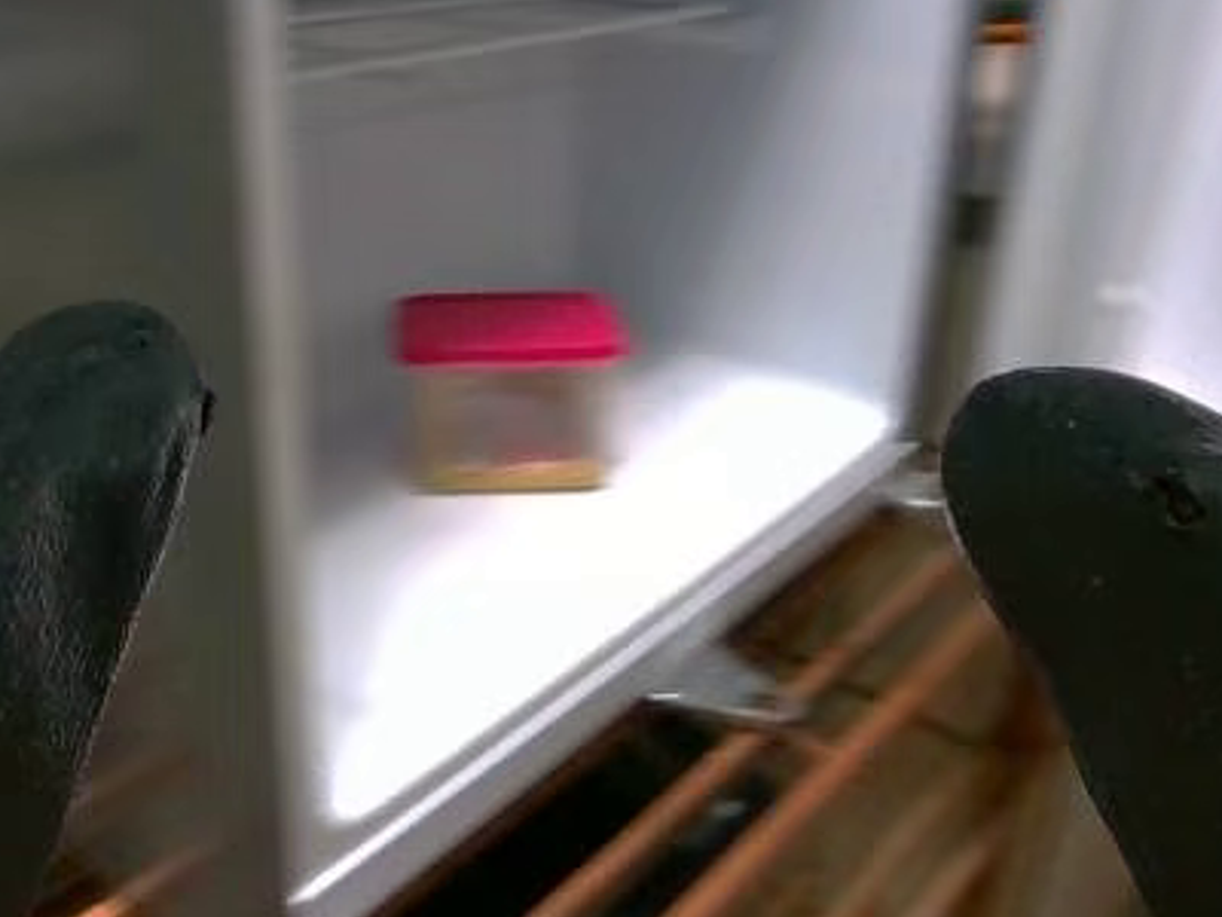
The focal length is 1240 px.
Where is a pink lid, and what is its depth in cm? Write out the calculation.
Position in the image: (511, 325)
Opposite edges: (395, 328), (621, 328)
Apparent size = 621 - 395 = 226 px
True size ≈ 8.7 cm
Depth = focal length * true size / apparent size = 1240 * 8.7 / 226 = 47.7 cm
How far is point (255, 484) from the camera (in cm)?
25.9
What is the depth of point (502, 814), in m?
0.384
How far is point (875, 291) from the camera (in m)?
0.521
